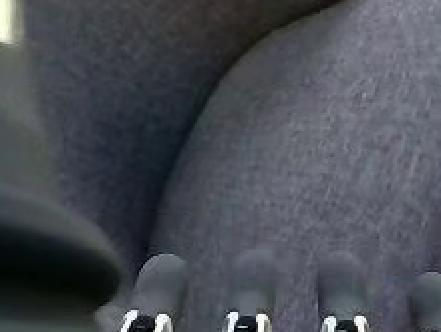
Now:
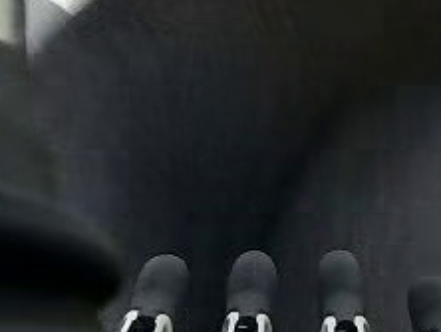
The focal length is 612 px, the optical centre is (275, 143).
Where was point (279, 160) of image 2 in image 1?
[182, 80]
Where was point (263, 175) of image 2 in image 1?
[169, 94]
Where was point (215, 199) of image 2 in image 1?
[129, 115]
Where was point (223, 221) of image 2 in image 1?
[136, 132]
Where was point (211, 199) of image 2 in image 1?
[125, 115]
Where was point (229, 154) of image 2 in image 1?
[138, 76]
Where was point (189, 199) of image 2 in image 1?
[106, 115]
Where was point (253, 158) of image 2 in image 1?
[159, 79]
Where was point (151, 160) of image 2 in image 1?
[71, 83]
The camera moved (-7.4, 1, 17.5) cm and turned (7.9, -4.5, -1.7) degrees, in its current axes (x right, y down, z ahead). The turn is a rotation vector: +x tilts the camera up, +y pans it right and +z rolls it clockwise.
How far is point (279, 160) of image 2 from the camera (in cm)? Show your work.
Same point in image 1: (182, 80)
Lens distortion: small
Without the rotation = (182, 80) rotated by (-7.9, 4.5, 1.7) degrees = (232, 163)
Shift in x = 232 - 279 = -47 px
Pixels from centre = 232 - 275 = -43 px
Depth = (focal length · move right - pixels from centre · move ahead) / shift = (612 · (-7.4) - (-43) · 17.5) / (-47) = (-4528.8 - (-752.5)) / (-47) = -3776.3 / (-47) = 80.3 cm
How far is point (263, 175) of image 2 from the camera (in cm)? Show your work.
Same point in image 1: (169, 94)
Lens distortion: small
Without the rotation = (169, 94) rotated by (-7.9, 4.5, 1.7) degrees = (218, 176)
Shift in x = 218 - 263 = -45 px
Pixels from centre = 218 - 275 = -57 px
Depth = (focal length · move right - pixels from centre · move ahead) / shift = (612 · (-7.4) - (-57) · 17.5) / (-45) = (-4528.8 - (-997.5)) / (-45) = -3531.3 / (-45) = 78.5 cm
